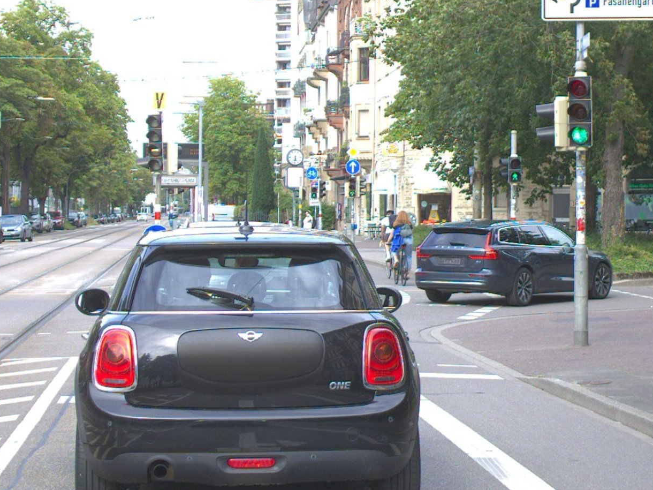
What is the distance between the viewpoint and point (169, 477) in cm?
841

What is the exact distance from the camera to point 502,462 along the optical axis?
11.5m

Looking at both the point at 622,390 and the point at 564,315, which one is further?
the point at 564,315

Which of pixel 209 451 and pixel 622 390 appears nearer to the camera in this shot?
pixel 209 451

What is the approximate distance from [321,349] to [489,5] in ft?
108

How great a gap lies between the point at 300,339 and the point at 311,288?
54cm

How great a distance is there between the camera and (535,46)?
40.9 meters

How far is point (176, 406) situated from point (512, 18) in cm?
3596

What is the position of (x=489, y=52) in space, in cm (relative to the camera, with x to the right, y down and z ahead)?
(368, -431, 4132)

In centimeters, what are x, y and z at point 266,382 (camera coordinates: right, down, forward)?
(-27, 62, 839)

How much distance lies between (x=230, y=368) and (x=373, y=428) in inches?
28.0

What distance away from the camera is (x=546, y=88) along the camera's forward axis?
41584mm

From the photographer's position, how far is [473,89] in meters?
46.6

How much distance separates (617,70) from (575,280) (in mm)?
10074

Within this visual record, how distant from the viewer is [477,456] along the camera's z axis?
11853mm

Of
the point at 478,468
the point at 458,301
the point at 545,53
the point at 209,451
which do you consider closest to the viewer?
the point at 209,451

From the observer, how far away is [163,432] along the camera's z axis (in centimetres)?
839

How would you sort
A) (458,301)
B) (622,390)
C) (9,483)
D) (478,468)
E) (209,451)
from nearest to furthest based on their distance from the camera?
(209,451) → (9,483) → (478,468) → (622,390) → (458,301)

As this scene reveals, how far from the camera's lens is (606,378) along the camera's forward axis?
56.1 ft

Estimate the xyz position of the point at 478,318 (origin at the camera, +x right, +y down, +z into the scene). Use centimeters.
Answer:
(234, 114, 2838)

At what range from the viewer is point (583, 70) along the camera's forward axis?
42409mm

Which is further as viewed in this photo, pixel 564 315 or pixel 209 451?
pixel 564 315

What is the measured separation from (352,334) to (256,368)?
0.47 metres
